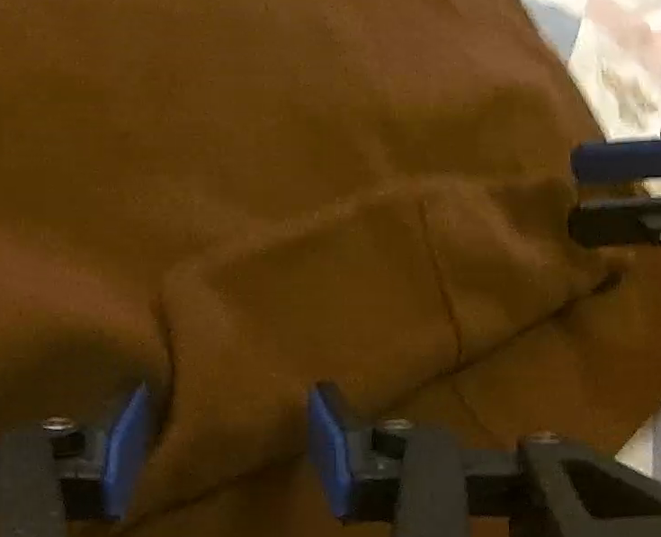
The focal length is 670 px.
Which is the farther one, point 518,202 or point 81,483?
point 518,202

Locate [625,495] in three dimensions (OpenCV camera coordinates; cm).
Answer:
(4.1, 3.1, 8.2)

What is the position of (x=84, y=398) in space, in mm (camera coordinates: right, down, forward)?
(-64, 35, 166)

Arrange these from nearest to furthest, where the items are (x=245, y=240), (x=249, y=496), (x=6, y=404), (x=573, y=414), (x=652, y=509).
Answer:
(x=652, y=509), (x=6, y=404), (x=249, y=496), (x=245, y=240), (x=573, y=414)

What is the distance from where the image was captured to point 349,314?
22.3 cm

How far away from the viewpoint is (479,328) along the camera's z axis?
0.248 meters

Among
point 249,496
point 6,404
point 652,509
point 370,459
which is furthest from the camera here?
point 249,496

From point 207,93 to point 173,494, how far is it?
0.453 feet

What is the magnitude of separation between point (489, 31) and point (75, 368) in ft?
0.881

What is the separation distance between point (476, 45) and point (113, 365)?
0.787 feet

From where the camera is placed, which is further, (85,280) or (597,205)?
(597,205)

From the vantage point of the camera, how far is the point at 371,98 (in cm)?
26.5

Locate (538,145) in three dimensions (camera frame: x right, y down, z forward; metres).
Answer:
(0.103, -0.059, 0.315)

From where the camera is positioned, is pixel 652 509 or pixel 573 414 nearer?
pixel 652 509

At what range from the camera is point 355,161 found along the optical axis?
251mm

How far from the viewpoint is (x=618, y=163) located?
289 mm

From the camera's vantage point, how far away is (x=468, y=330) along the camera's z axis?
0.802 ft

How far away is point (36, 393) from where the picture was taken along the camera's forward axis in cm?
15.9

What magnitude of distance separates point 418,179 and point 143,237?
0.378ft

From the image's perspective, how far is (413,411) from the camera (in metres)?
0.226

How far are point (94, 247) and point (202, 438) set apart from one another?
0.212 ft

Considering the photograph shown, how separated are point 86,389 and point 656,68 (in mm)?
574

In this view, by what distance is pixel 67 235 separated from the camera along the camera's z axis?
0.607 ft
